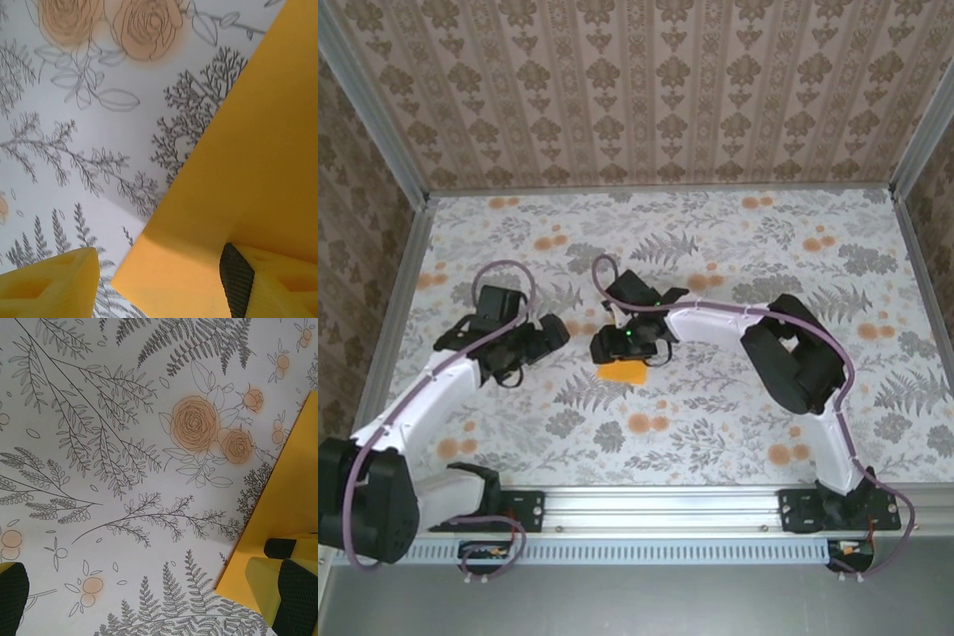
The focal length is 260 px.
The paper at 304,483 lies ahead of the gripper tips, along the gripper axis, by 135 millimetres.
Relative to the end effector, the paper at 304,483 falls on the right.
